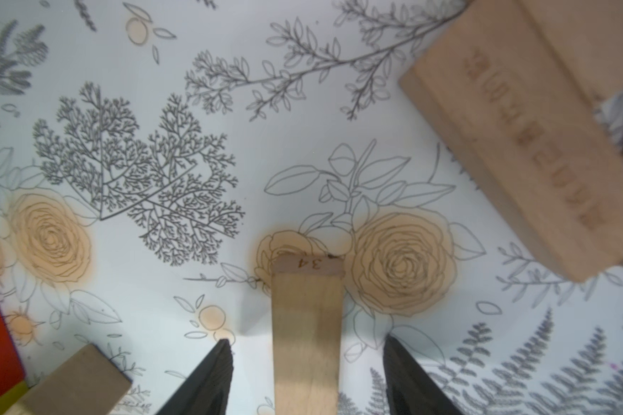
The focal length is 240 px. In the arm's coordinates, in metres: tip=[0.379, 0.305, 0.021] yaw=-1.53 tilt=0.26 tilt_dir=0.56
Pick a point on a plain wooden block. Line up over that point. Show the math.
Plain wooden block: pixel (307, 296)
Where the gripper would land: (305, 351)
Offset right in the picture ≈ 0.002 m
Offset up in the picture ≈ 0.027 m
Picture right, in the arm's axes = (cos(yaw), sin(yaw)) = (cos(-1.53), sin(-1.53)) = (0.041, -0.999)
Picture up, in the arm's axes = (-sin(yaw), cos(yaw)) = (0.999, 0.041)
Move = offset right * picture right + offset up * picture up = 0.002 * (0.041, -0.999) + 0.027 * (0.999, 0.041) = (0.027, -0.001) m
New position = tip + move = (0.379, 0.305) + (0.027, -0.001) = (0.406, 0.304) m
Length of the move = sqrt(0.027^2 + (-0.001)^2) = 0.027 m
Lined up already (within 0.02 m)? 0.027 >= 0.02, so no
